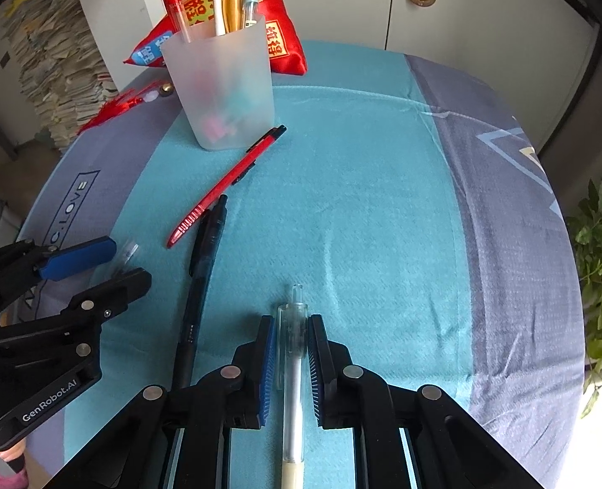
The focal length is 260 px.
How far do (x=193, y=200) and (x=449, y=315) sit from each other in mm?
176

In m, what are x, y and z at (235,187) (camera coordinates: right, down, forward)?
(-0.044, -0.039, 0.168)

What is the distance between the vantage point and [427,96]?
0.225 meters

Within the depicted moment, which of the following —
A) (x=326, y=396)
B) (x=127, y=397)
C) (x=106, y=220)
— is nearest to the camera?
(x=326, y=396)

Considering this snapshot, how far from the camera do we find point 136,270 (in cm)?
12.4

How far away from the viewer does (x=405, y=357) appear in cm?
11.4

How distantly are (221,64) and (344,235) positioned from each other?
12.7 cm

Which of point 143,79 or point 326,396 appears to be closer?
point 326,396

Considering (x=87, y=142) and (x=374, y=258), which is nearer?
(x=374, y=258)

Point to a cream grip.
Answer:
(293, 484)

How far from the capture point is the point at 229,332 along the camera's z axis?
0.123 meters

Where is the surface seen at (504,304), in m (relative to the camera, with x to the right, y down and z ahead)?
(0.131, 0.036, 0.124)

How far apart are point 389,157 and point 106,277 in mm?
220

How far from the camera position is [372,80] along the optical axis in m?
0.236

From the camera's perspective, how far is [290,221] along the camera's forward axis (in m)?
0.154

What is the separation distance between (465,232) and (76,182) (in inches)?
13.65

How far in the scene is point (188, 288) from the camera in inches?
5.30

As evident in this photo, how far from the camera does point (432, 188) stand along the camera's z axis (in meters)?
0.165
